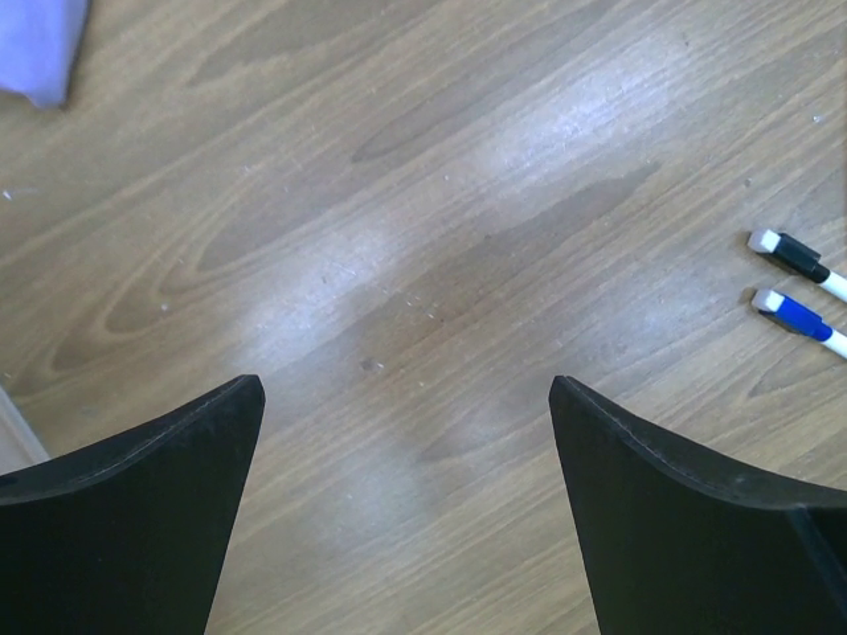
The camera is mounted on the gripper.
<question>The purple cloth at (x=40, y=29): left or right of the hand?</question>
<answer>For alignment with the purple cloth at (x=40, y=29), the direction of travel is left.</answer>
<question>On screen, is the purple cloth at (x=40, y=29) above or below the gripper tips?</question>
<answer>The purple cloth at (x=40, y=29) appears above the gripper tips in the picture.</answer>
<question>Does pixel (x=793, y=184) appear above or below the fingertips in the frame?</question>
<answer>Pixel (x=793, y=184) appears above the fingertips in the frame.</answer>
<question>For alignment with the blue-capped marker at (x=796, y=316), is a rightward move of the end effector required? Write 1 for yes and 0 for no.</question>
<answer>1</answer>
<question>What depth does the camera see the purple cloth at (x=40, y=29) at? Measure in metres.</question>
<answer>From the lens, the purple cloth at (x=40, y=29) is about 0.224 meters away.</answer>
